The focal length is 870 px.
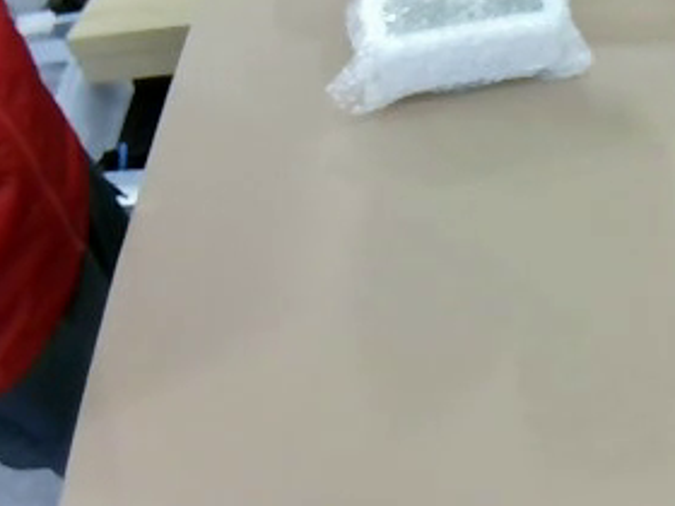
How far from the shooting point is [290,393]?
537mm

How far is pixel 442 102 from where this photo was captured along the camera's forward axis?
0.616 m

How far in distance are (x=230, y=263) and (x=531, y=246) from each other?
0.201m

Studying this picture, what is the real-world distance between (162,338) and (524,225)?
249 millimetres

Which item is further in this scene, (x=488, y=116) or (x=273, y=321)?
(x=488, y=116)

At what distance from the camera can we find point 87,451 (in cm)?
54.7

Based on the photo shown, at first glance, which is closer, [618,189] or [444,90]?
[618,189]

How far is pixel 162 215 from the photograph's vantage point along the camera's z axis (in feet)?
2.044

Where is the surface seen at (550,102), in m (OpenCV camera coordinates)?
(0.148, -0.107, 0.599)

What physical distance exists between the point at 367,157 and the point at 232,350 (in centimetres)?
16.3

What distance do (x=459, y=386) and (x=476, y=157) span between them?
164 millimetres

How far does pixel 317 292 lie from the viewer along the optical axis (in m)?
0.566

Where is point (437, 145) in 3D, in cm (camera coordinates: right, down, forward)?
(6.8, -7.4, 60.0)

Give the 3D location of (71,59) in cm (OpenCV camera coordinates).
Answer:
(-61.7, -44.7, 192.7)

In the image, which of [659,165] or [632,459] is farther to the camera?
[659,165]

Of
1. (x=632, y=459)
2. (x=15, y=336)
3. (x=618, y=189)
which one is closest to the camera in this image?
(x=632, y=459)

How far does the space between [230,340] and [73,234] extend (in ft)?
0.866

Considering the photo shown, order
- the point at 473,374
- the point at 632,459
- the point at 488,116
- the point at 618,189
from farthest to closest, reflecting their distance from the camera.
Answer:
the point at 488,116 > the point at 618,189 > the point at 473,374 > the point at 632,459

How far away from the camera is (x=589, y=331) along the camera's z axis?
1.683ft

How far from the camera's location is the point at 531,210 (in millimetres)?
561

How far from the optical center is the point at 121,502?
20.73 inches

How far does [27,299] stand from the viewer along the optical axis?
71.1cm

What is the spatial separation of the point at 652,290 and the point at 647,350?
0.040 metres
